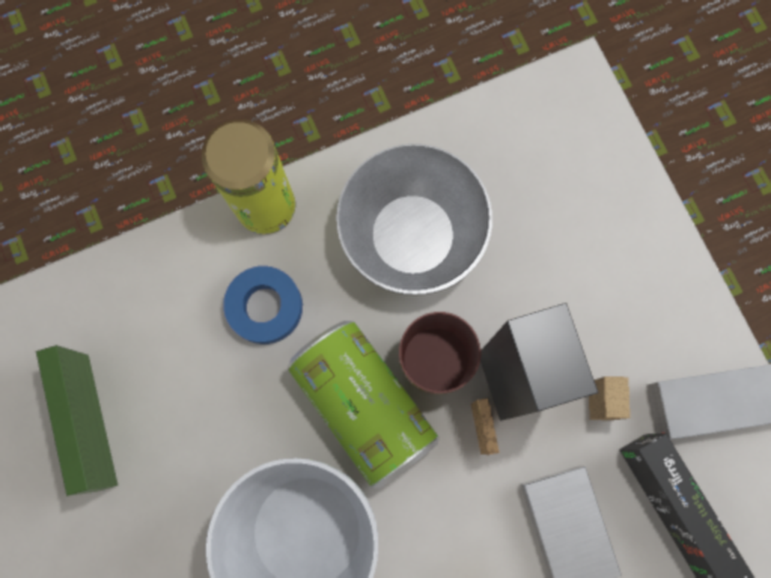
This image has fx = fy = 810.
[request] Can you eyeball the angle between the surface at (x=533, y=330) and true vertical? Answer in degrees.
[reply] 90
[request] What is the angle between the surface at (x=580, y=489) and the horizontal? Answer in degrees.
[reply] 0
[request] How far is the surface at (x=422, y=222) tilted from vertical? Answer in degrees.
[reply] 90
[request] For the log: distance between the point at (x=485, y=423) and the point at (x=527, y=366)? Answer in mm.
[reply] 129
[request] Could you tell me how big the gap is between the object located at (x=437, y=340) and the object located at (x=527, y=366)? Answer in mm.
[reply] 5
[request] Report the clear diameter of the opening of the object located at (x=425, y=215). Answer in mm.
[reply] 121
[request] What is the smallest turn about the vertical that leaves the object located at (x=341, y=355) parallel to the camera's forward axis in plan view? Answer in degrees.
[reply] 33
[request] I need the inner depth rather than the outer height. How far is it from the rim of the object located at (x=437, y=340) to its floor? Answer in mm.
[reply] 59
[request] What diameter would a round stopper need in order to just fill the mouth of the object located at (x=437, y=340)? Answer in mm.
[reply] 60
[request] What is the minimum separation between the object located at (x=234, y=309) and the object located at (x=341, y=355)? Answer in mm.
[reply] 24
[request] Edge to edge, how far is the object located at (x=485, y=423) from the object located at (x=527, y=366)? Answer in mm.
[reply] 10
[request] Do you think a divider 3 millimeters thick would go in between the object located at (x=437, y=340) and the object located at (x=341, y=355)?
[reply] Yep
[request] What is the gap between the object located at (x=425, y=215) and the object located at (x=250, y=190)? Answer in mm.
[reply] 43
